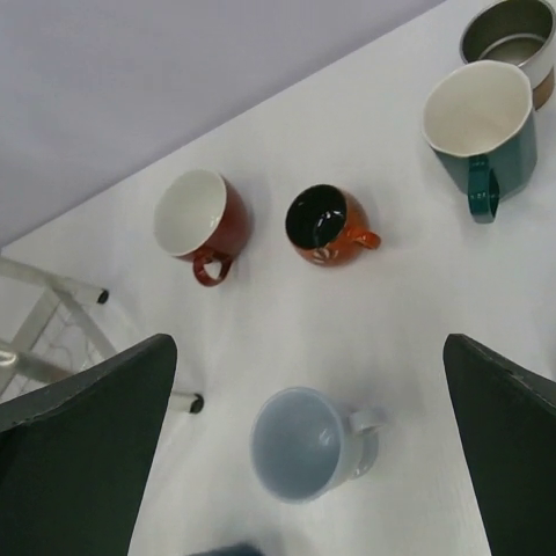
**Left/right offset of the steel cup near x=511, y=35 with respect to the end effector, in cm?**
17.9 centimetres right

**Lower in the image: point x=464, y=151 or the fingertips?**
the fingertips

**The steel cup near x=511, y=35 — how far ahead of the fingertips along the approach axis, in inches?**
13.9 inches

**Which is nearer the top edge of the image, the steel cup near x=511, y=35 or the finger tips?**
the steel cup near x=511, y=35

